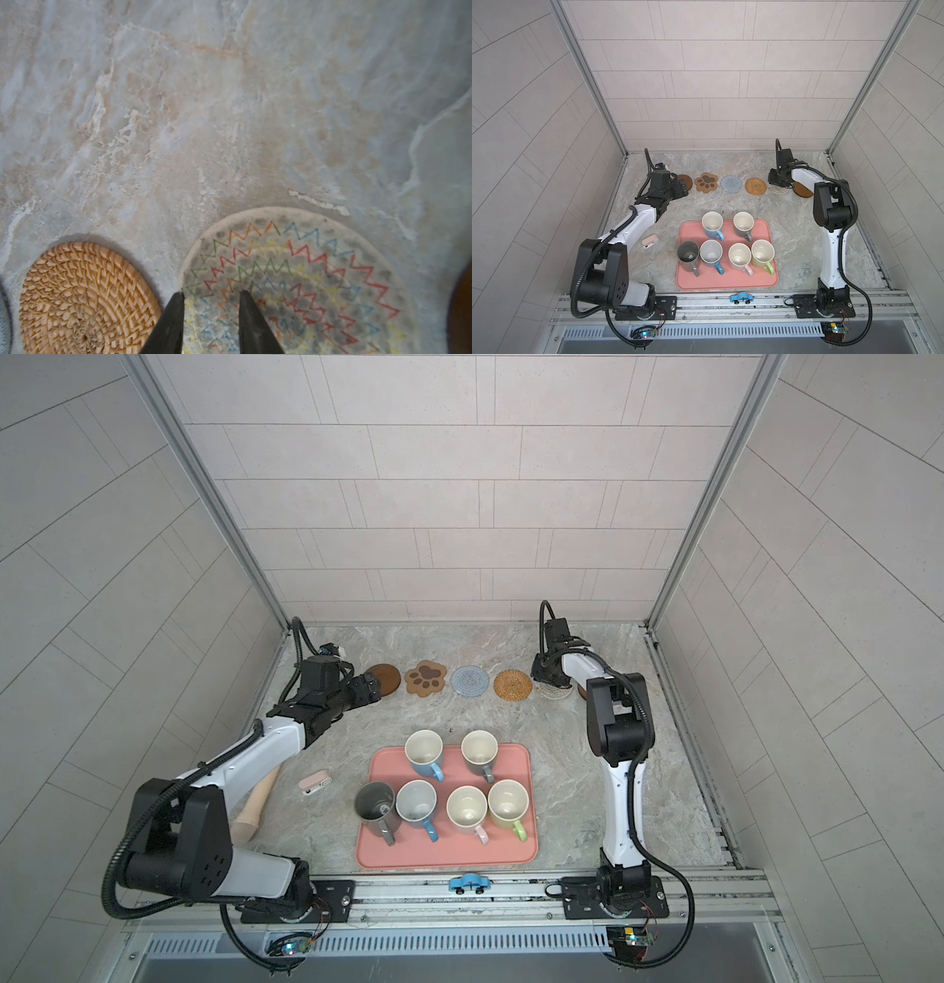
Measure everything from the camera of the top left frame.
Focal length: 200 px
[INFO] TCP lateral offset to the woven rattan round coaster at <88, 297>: 7.4 centimetres to the left
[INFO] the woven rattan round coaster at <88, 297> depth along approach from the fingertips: 1.7 centimetres
